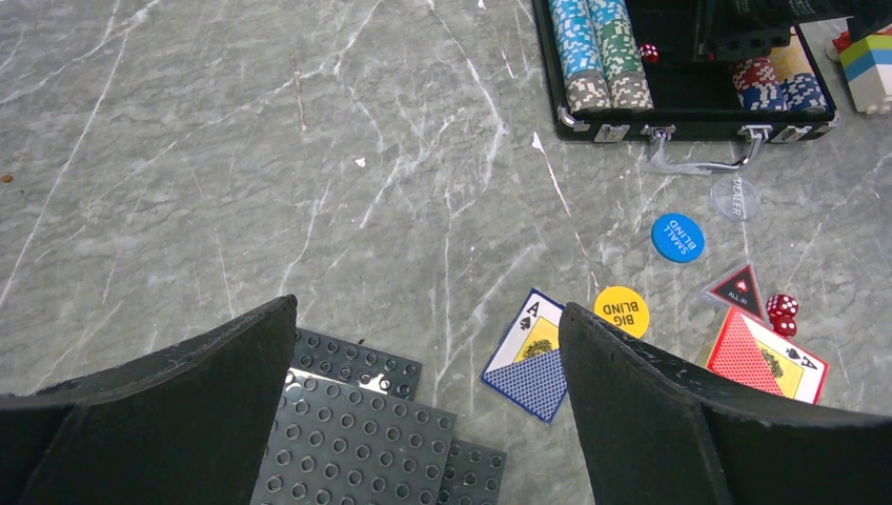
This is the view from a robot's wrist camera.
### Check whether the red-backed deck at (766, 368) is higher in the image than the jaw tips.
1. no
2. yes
1.

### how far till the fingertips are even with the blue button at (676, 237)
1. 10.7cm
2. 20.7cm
2.

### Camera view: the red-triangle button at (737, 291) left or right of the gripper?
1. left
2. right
2.

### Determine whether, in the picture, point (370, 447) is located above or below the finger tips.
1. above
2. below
2.

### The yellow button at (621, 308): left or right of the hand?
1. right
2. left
1.

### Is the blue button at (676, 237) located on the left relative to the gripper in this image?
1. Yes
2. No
2.

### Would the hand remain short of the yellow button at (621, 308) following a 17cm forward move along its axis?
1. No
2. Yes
1.

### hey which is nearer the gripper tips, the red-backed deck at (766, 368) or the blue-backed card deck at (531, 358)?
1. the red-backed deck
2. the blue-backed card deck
2.

